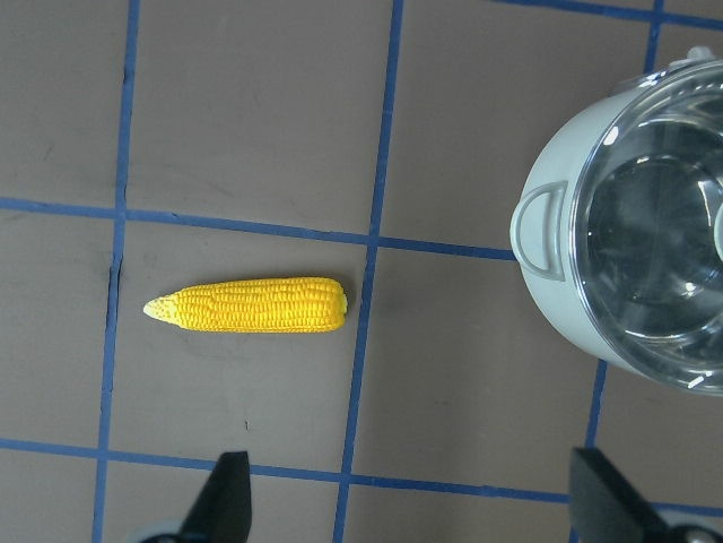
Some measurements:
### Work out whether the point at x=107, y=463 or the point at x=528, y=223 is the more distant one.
point at x=107, y=463

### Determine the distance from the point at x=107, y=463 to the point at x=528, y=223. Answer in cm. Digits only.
45.5

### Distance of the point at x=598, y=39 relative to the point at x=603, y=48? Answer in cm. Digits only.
1.0

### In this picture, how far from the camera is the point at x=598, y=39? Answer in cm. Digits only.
48.5

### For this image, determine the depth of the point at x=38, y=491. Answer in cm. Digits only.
51.4

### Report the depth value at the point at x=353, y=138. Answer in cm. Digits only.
48.9

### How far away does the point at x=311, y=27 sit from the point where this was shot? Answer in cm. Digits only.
47.8

